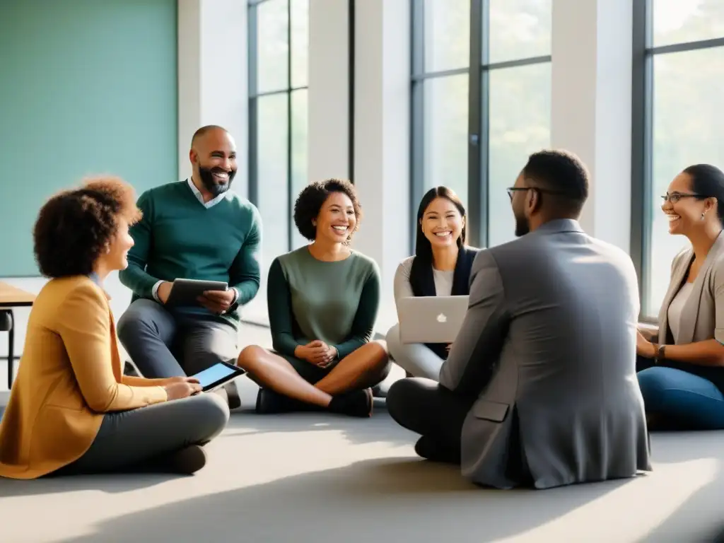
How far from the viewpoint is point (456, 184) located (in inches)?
331

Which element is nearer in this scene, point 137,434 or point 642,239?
point 137,434

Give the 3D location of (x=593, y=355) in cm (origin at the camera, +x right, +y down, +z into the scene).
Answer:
(78, 28, 346)

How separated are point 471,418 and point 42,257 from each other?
159 cm

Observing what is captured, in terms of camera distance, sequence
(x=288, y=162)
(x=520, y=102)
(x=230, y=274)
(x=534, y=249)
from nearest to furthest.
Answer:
(x=534, y=249)
(x=230, y=274)
(x=520, y=102)
(x=288, y=162)

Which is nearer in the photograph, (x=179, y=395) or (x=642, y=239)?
(x=179, y=395)

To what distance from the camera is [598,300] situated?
348cm

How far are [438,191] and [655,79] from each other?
211 cm

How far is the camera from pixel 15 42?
37.2ft

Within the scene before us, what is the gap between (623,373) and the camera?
3539 mm

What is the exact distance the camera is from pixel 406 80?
28.5 feet

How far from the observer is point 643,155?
6.49 metres

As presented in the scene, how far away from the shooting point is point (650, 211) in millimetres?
6504

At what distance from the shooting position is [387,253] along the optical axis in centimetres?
870

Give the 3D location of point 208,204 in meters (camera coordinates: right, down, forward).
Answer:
(-0.83, -0.36, 5.60)

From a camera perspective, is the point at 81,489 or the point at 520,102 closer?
the point at 81,489

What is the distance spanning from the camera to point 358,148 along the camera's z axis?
8.91m

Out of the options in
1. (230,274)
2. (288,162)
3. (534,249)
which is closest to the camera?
(534,249)

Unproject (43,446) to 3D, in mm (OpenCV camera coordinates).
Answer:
(-1110, 610, 3582)

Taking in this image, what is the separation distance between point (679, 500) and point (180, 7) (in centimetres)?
1016

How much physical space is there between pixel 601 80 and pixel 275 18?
594cm

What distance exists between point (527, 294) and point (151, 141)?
9.41m

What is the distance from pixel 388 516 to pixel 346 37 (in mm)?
6375
